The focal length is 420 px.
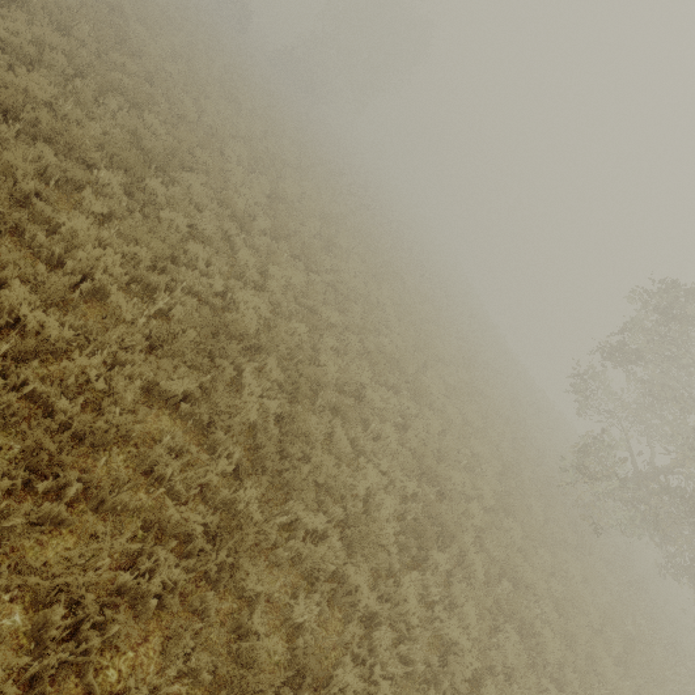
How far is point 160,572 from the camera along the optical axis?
3.89 meters

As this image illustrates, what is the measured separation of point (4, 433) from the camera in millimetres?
3971

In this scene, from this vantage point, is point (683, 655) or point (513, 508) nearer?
point (513, 508)

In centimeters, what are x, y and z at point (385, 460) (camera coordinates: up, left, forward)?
(-220, -75, 824)

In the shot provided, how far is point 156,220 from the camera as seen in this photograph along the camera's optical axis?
7639 millimetres

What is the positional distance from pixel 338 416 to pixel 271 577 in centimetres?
331

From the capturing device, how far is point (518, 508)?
11407 mm

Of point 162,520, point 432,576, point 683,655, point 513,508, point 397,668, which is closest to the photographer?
point 162,520

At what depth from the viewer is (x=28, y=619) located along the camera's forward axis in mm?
3296

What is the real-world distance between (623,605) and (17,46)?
70.6 ft

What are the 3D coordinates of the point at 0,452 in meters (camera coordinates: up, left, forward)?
(-0.89, 2.94, 3.60)

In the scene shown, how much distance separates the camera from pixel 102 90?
30.2ft

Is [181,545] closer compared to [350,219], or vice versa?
[181,545]

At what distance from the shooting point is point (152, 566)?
158 inches

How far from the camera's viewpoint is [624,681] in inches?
406

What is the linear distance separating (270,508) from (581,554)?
43.4 ft

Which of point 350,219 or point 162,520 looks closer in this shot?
point 162,520

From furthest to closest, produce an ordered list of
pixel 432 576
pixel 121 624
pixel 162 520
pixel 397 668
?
pixel 432 576
pixel 397 668
pixel 162 520
pixel 121 624

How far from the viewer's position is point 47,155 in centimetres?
636

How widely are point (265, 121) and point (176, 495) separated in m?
19.2

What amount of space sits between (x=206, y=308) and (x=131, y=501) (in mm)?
3461

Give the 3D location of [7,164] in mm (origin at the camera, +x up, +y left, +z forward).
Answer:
(2408, 4461, 5493)
